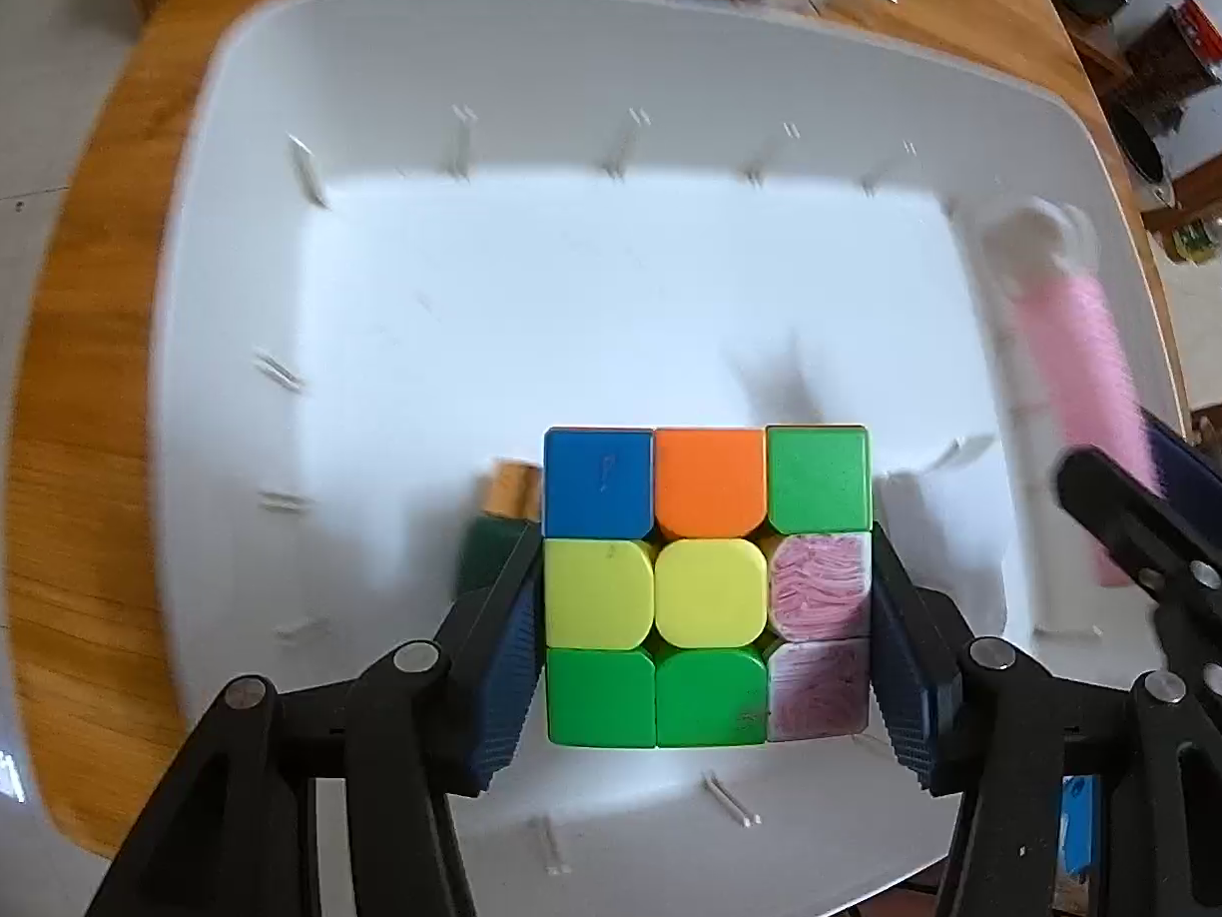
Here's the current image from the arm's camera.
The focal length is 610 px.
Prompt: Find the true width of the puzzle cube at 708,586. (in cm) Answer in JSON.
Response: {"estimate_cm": 1.8}

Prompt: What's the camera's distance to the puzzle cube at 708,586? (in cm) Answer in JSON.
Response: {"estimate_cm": 9.2}

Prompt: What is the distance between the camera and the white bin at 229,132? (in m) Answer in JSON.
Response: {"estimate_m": 0.101}

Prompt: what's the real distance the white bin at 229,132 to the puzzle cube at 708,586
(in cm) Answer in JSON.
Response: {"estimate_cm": 14.2}

